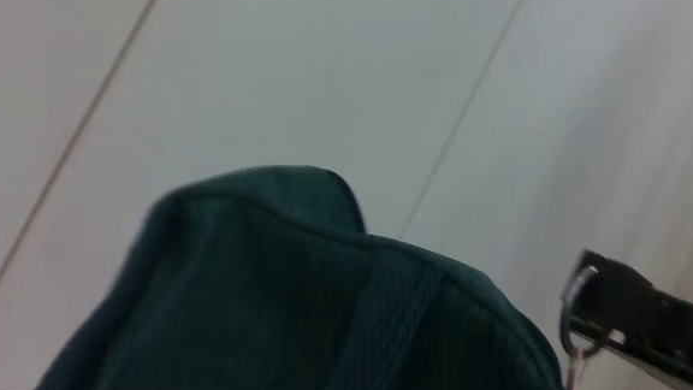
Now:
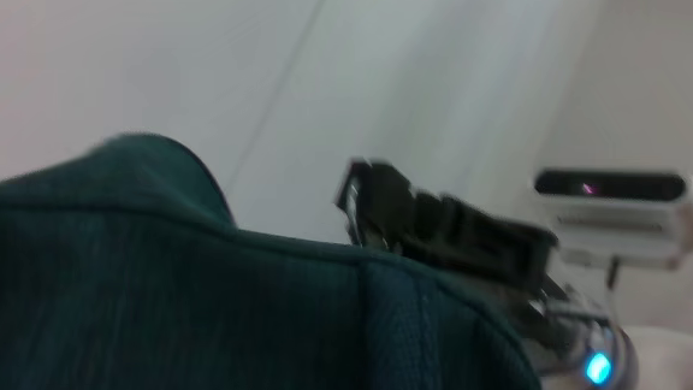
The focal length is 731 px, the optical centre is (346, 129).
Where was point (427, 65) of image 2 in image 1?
[608, 118]
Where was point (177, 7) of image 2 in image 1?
[374, 70]
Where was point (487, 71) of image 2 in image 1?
[671, 123]
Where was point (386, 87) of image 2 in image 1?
[565, 141]
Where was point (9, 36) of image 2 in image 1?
[236, 101]
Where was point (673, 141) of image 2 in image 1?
out of view
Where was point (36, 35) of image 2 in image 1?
[257, 100]
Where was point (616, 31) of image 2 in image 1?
out of view
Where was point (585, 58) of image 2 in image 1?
out of view
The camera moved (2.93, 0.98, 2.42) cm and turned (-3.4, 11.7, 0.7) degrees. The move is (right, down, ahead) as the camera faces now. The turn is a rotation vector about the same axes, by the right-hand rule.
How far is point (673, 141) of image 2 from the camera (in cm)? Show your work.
Match in image 1: out of view, so can't triangulate
Estimated depth: about 164.8 cm
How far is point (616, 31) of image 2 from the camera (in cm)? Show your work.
Match in image 1: out of view, so can't triangulate
Estimated depth: about 170.5 cm
